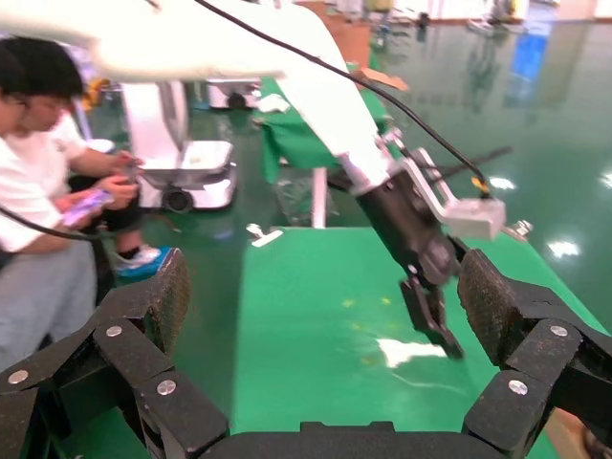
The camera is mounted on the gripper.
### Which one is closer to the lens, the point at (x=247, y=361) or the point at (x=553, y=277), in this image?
point at (x=247, y=361)

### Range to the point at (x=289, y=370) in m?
0.593

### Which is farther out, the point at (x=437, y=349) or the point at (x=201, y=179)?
point at (x=201, y=179)

